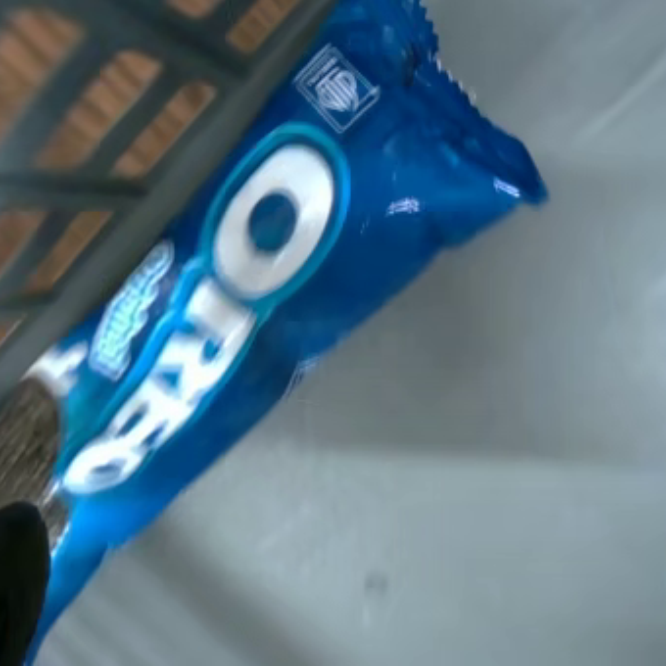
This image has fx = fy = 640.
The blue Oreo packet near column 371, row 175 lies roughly 6.8 cm from the fingertips.
